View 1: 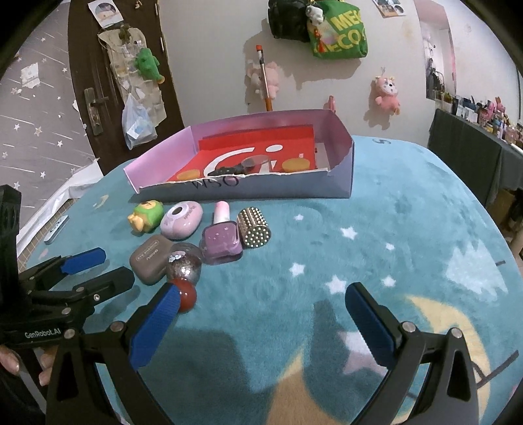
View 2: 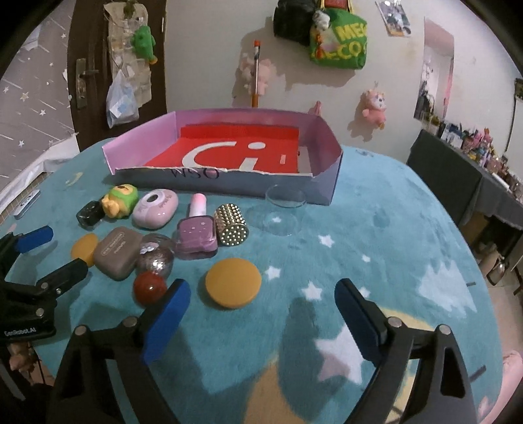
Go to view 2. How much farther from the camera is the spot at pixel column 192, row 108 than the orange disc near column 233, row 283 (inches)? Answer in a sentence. The range offset of the spot at pixel column 192, row 108 beyond the orange disc near column 233, row 283 is 41.1 inches.
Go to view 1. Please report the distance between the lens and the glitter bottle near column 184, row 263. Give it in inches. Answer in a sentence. The picture puts the glitter bottle near column 184, row 263 at a depth of 5.7 inches.
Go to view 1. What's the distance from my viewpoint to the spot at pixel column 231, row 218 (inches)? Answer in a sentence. The spot at pixel column 231, row 218 sits 8.6 inches from the camera.
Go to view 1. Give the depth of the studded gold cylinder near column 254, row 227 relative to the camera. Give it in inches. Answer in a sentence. The z-distance from the camera to the studded gold cylinder near column 254, row 227 is 6.7 inches.
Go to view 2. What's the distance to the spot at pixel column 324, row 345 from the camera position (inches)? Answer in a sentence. The camera's distance to the spot at pixel column 324, row 345 comes out to 4.3 inches.
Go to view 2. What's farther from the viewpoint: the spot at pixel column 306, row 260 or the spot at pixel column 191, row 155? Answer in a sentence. Of the spot at pixel column 306, row 260 and the spot at pixel column 191, row 155, the camera is farther from the spot at pixel column 191, row 155.
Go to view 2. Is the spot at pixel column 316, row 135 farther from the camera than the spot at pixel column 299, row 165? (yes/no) yes
